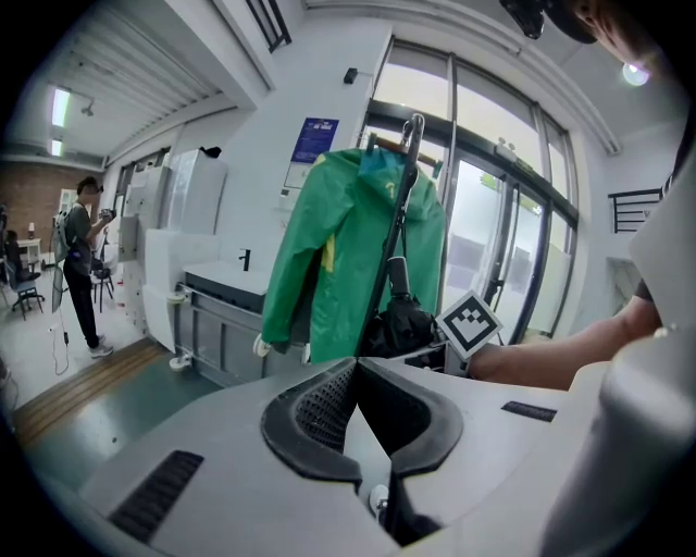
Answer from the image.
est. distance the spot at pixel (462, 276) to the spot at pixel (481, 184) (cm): 106.3
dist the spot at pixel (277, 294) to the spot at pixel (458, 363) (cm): 40.4
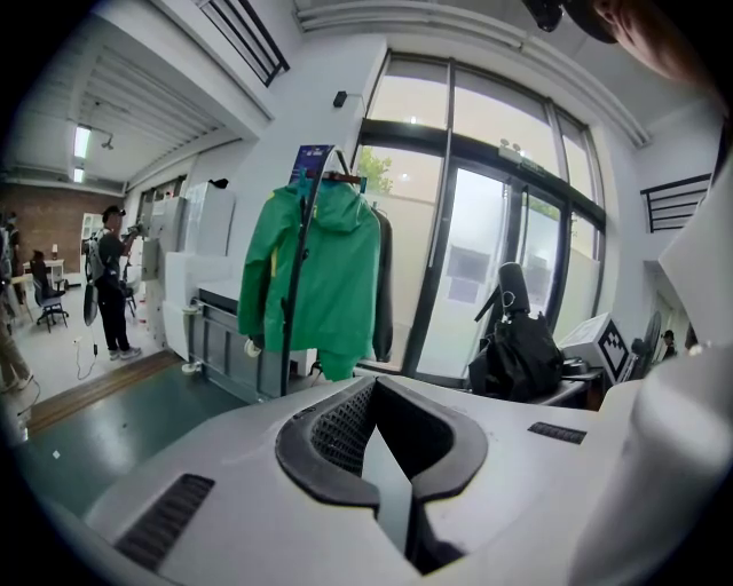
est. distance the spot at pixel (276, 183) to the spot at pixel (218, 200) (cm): 62.1
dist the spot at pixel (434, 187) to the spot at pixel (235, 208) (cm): 209.0
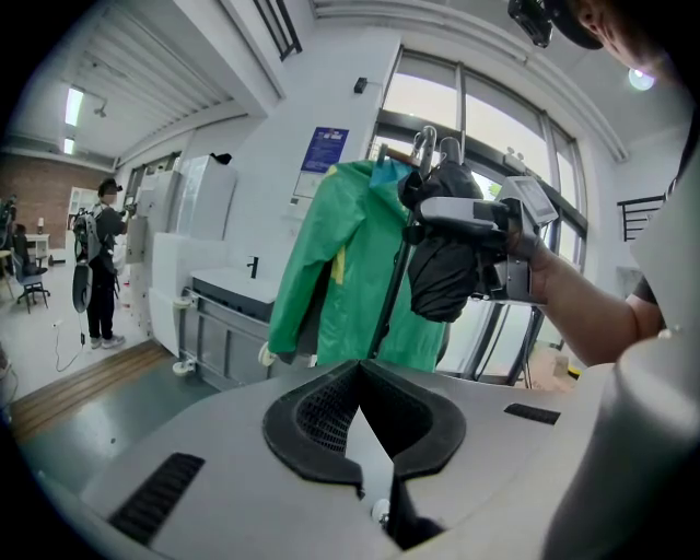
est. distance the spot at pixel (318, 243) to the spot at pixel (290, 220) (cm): 104.9
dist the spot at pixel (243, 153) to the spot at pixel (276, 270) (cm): 125.0
